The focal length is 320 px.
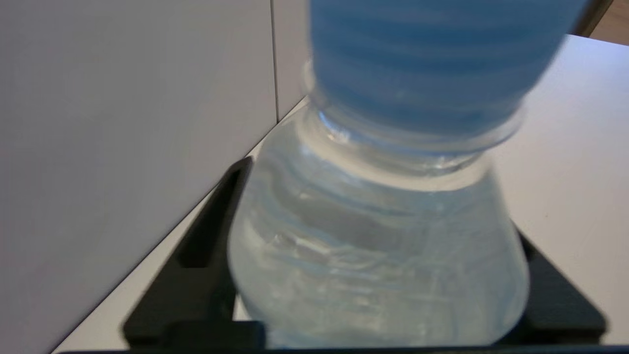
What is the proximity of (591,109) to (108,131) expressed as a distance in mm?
442

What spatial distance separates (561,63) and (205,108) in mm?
457

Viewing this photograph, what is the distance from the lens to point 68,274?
159 mm

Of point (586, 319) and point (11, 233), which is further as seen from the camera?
point (11, 233)

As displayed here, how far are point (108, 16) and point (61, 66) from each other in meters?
0.03

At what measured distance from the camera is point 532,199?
9.82 inches

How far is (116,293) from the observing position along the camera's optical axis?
188 mm

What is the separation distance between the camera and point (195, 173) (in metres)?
0.22

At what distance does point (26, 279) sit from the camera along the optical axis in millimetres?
141

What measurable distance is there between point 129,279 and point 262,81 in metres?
0.17

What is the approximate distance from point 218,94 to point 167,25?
0.06m

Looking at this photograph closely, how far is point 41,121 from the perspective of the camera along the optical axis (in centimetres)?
12.2

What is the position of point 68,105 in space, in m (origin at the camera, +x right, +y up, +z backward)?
(-0.103, 0.031, -0.129)

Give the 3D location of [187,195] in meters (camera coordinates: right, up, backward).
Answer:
(-0.093, -0.010, -0.223)

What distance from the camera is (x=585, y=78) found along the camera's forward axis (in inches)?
15.26

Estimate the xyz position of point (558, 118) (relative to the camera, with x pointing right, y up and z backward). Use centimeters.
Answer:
(25.0, 6.6, -32.7)

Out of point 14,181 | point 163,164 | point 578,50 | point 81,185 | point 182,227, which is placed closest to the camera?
point 14,181

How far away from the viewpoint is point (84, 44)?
0.413 feet

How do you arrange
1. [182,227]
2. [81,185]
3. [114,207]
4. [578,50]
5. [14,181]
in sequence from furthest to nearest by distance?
1. [578,50]
2. [182,227]
3. [114,207]
4. [81,185]
5. [14,181]

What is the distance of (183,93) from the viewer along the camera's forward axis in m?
0.18

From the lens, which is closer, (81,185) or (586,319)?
(586,319)

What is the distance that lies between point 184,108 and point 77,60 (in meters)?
0.07

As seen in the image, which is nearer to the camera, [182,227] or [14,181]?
[14,181]
